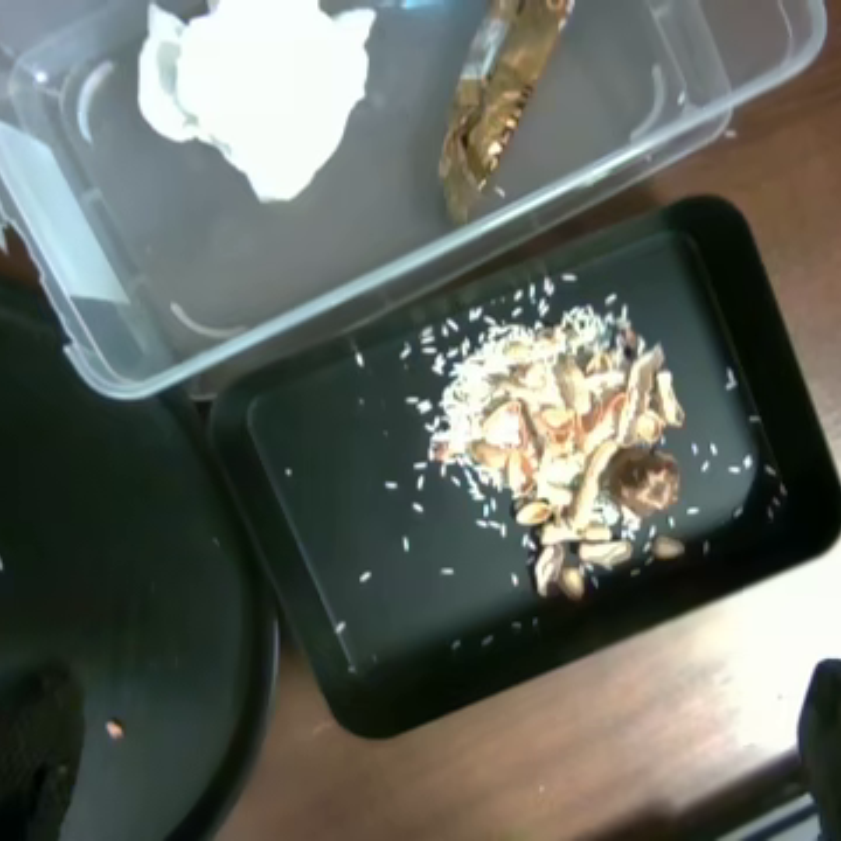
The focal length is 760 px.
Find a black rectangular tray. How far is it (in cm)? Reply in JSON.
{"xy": [760, 526], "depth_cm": 40.3}
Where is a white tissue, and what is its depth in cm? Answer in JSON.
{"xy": [260, 82], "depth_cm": 31.7}
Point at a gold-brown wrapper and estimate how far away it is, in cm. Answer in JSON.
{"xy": [503, 106], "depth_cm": 35.5}
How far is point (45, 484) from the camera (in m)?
0.38
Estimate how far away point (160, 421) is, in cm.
38.4
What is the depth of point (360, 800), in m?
0.41
